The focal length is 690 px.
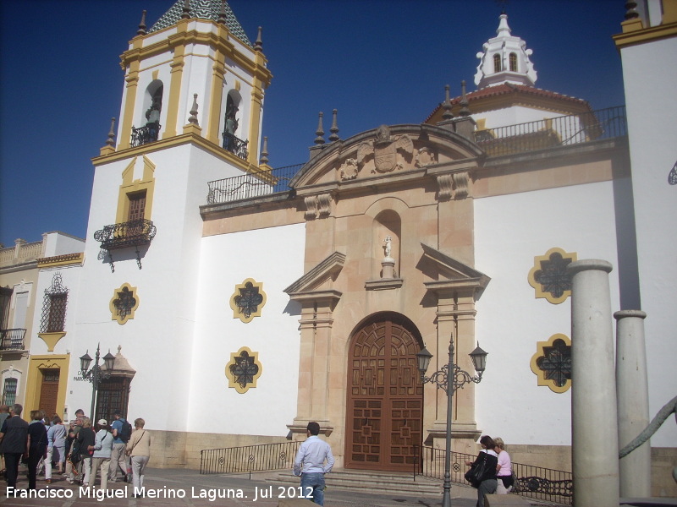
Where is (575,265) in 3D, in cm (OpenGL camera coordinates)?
(253, -13, -731)

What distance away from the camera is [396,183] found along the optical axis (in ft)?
59.8

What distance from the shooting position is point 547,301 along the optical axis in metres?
15.5

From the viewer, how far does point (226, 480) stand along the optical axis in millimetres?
16375

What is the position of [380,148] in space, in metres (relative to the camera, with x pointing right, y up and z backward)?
(1.13, 2.85, -18.59)

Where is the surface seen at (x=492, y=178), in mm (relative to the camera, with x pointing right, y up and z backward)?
(3815, 1850, -16969)

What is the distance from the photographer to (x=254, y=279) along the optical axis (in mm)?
20141

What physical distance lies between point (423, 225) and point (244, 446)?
7707 millimetres

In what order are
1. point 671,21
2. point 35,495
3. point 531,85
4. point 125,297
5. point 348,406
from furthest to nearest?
point 531,85 > point 125,297 > point 348,406 > point 671,21 > point 35,495

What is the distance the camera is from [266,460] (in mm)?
18141

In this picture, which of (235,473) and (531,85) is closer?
(235,473)

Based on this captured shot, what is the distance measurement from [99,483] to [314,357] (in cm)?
606

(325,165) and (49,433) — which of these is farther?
(325,165)

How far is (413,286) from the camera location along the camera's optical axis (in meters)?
17.3

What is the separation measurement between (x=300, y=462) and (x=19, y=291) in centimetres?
1959

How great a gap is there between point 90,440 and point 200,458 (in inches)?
219

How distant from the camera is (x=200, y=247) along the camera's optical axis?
848 inches

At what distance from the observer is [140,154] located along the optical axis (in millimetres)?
22656

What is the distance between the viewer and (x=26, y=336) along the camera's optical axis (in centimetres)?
2398

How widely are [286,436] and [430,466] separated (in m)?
4.31

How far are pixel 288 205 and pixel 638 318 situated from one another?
12908 millimetres

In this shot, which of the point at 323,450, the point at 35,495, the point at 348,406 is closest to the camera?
the point at 323,450

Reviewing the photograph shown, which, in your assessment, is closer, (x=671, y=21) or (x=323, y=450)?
(x=323, y=450)
